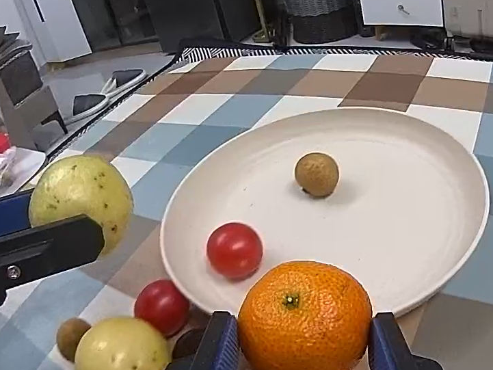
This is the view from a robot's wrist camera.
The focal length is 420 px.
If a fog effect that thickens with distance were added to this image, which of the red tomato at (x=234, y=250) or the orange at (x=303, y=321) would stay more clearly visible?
the orange
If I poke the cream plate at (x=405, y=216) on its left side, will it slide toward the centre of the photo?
no
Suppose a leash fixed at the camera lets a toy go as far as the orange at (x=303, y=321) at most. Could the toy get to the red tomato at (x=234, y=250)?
no
